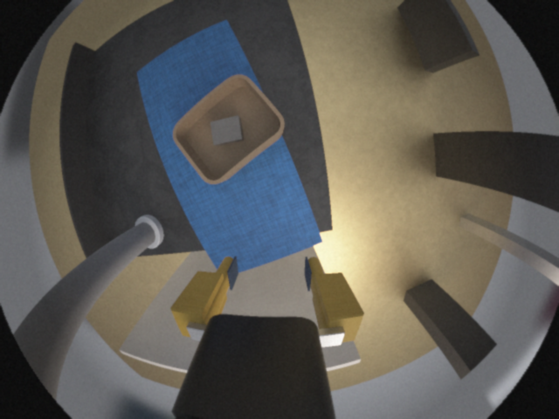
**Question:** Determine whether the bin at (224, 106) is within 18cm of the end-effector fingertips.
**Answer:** no

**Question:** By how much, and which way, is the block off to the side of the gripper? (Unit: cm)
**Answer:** left 9.4

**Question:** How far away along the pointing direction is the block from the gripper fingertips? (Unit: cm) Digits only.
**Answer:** 19.2

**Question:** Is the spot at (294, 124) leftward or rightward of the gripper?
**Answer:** right

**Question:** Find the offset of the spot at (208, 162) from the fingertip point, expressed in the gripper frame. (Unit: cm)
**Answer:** left 14.7 / up 11.1 / forward 22.3

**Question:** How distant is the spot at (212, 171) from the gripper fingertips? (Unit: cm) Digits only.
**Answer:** 27.9

